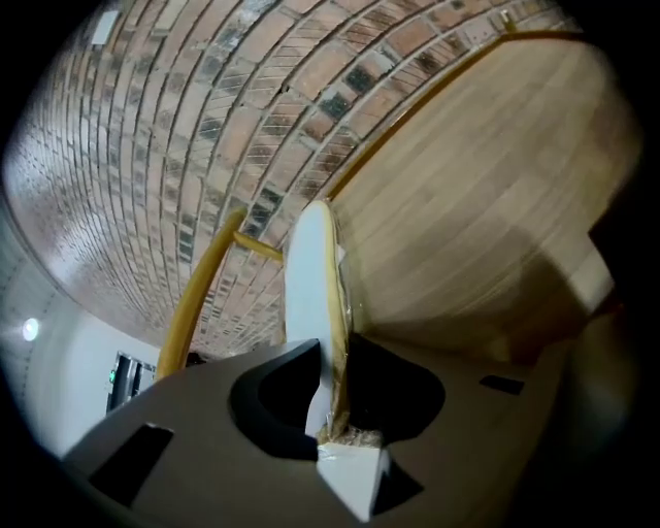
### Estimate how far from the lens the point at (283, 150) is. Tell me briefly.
About 25.9 cm from the camera.

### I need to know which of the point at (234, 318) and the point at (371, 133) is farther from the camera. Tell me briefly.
Looks like the point at (234, 318).

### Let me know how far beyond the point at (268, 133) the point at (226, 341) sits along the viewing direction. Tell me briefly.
by 97.5 cm

